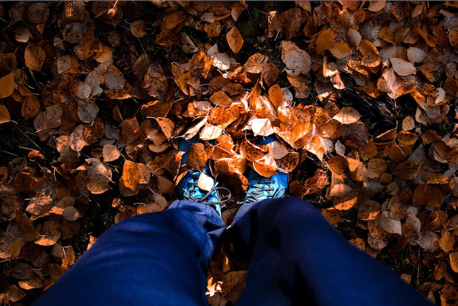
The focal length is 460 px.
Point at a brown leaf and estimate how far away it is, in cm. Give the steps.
Position in the image: (130, 175)
Edge pixels: (129, 160), (132, 190)
Size in the image = sqrt((132 - 129)^2 + (190 - 160)^2) = 30 px
Real size: about 5.5 cm
Depth = focal length * real size / size in the image = 460 * 5.5 / 30 = 84.3 cm
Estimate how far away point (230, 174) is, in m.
0.855
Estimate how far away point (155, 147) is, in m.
0.863
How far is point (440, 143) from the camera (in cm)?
87.0
